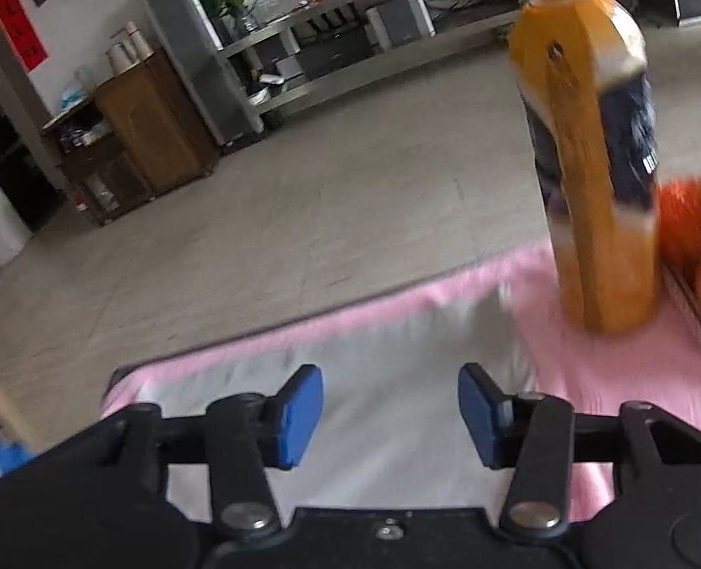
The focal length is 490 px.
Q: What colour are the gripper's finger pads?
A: Blue.
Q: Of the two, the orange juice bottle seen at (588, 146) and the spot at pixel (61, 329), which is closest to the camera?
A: the orange juice bottle seen at (588, 146)
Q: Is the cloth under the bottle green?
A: No, it's pink.
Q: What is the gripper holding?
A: The gripper is not holding anything.
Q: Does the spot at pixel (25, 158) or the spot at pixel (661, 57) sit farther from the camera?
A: the spot at pixel (25, 158)
